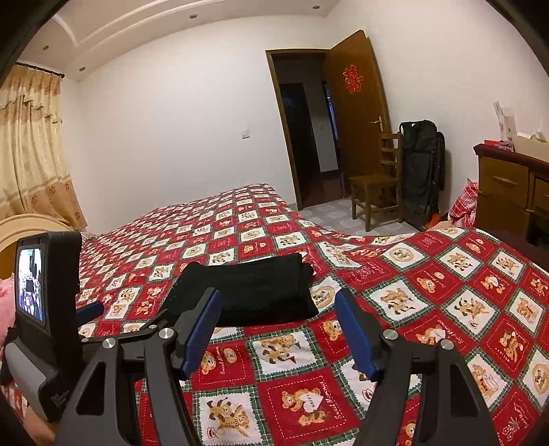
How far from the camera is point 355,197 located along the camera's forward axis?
1.992 meters

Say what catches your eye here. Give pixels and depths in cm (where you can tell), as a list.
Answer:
- dresser [508,185]
- pants [250,292]: 35.4 cm

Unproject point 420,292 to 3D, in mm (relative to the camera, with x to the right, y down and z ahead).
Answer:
(241, 95, 287)

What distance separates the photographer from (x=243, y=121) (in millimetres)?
2137

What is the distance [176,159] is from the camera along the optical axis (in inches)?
80.85

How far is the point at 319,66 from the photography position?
3374mm

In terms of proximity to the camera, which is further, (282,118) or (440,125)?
(282,118)

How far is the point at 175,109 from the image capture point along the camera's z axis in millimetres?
1870

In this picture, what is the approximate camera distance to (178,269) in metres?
0.558

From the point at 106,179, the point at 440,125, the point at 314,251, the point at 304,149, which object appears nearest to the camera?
the point at 314,251

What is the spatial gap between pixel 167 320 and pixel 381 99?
2326 mm

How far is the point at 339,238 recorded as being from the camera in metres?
0.741

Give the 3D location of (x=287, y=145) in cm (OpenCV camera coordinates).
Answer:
(12.1, -106.5, 234.5)

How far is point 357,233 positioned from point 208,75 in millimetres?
2368

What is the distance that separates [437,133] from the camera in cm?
112.9

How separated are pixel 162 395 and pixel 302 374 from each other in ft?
0.761

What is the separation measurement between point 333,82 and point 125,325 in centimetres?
298.8

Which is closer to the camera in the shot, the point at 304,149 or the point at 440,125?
the point at 440,125
